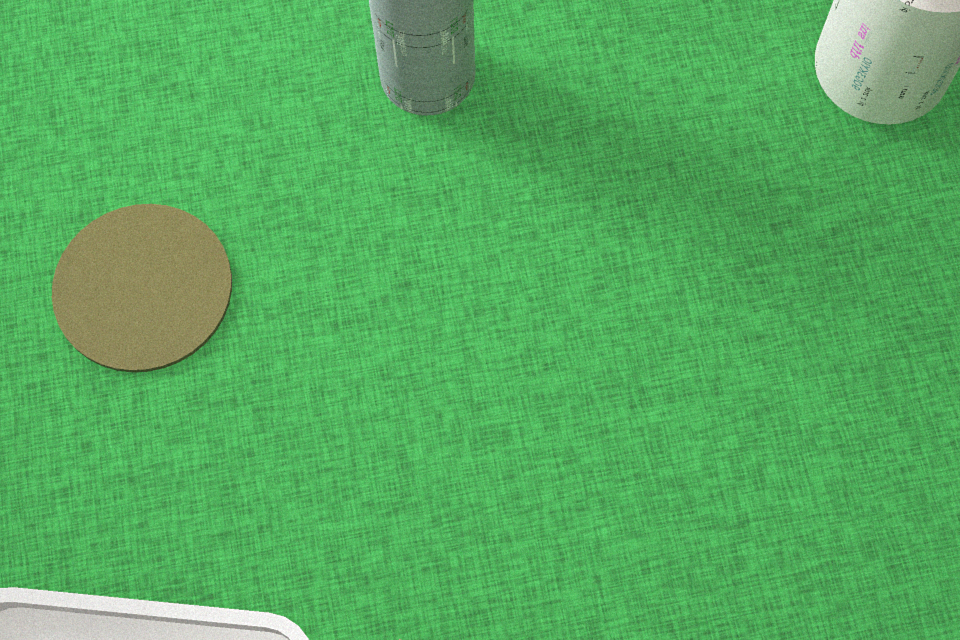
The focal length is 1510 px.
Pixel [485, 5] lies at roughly 33.8 inches from the camera.
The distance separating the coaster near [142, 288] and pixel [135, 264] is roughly 0.6 inches.
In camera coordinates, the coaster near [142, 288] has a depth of 31.3 inches.
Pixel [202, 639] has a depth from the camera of 28.8 inches.
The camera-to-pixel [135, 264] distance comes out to 31.5 inches.
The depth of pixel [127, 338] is 30.9 inches.
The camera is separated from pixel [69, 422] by 30.5 inches.
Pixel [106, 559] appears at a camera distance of 29.5 inches.
